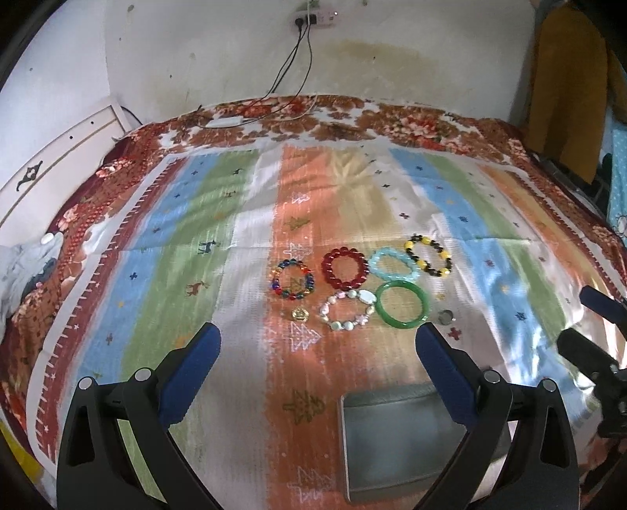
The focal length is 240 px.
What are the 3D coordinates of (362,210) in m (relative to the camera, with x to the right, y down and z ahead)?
(0.081, -0.088, 0.428)

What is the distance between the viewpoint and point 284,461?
0.160m

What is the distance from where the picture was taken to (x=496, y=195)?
1.713ft

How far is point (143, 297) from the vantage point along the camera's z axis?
282 mm

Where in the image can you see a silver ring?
(445, 316)

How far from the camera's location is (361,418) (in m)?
0.194

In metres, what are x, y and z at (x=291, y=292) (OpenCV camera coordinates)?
(-0.033, 0.042, 0.299)

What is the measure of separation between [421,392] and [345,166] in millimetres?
503

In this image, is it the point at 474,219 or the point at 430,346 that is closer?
the point at 430,346

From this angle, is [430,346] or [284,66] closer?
[430,346]

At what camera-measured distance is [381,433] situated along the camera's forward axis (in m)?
0.182

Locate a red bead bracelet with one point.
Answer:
(345, 266)

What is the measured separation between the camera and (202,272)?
0.318 m

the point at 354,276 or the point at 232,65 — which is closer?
the point at 354,276

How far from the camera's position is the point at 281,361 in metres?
0.238

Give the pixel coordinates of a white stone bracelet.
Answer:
[348, 310]

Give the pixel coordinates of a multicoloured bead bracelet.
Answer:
[293, 279]

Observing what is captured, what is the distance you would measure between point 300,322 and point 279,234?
0.529 feet

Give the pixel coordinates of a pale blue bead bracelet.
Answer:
[394,264]

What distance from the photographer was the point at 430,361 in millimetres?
91

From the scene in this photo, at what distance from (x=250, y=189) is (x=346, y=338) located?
35.9 cm

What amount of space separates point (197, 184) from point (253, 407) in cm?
48.7

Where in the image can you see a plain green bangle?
(402, 303)
